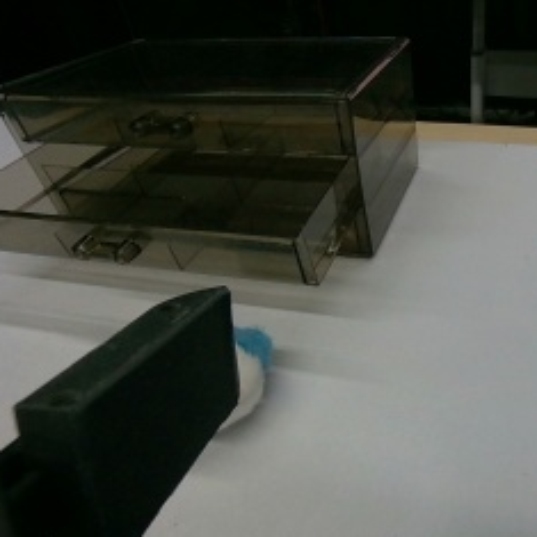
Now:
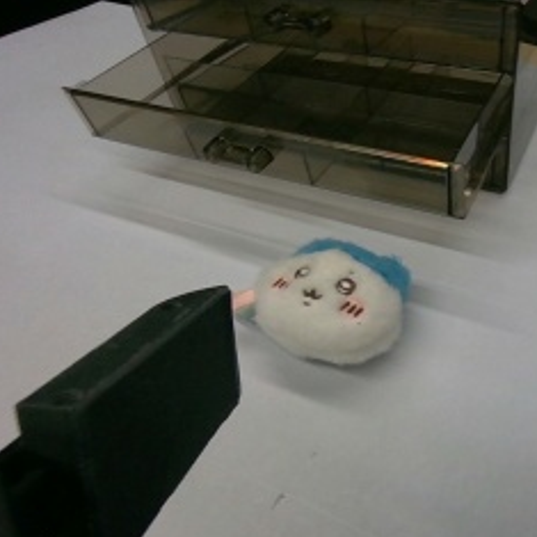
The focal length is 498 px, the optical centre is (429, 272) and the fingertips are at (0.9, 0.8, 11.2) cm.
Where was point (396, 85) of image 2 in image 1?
[263, 173]
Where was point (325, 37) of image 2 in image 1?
[190, 138]
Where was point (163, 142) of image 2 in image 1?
[37, 246]
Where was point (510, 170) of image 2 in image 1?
[374, 236]
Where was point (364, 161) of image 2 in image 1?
[227, 243]
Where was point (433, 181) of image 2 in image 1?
[289, 255]
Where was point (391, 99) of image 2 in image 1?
[259, 186]
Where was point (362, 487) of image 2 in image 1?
out of view
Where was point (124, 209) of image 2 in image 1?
out of view
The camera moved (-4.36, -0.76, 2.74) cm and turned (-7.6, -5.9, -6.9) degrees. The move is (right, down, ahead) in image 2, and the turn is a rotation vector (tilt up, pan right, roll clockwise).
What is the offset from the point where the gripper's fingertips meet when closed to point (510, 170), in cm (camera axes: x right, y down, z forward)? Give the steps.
In image 1: (374, 236)
Lens distortion: small
Without the rotation = (374, 236) rotated by (7.6, 5.9, 6.9) degrees = (434, 166)
Shift in x = 434 - 510 = -76 px
Pixels from centre = 434 - 429 = 5 px
Depth = (focal length * move right - pixels from centre * move ahead) / shift = (498 * (-4.36) - 5 * 2.74) / (-76) = (-2171.28 - 13.7) / (-76) = -2184.98 / (-76) = 28.7 cm
Right of the camera = (x - centre x) * depth / focal length = (510 - 429) * 28.7 / 498 = 4.7 cm
Down from the camera = (y - centre y) * depth / focal length = (170 - 272) * 28.7 / 498 = -5.9 cm
From the fingertips = (right, down, depth) - fingertips = (4.7, -5.9, 28.7) - (0.9, 0.8, 11.2) = (3.8, -6.7, 17.5) cm
Would the fingertips close on that exact spot? no
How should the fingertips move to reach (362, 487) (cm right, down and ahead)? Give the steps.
In image 1: out of view, so can't triangulate
Depth ~ 17.4 cm
Right of the camera = (x - centre x) * depth / focal length = (362 - 429) * 17.4 / 498 = -2.3 cm
Down from the camera = (y - centre y) * depth / focal length = (487 - 272) * 17.4 / 498 = 7.5 cm
From the fingertips = (right, down, depth) - fingertips = (-2.3, 7.5, 17.4) - (0.9, 0.8, 11.2) = (-3.2, 6.7, 6.2) cm
Would the fingertips close on that exact spot? no
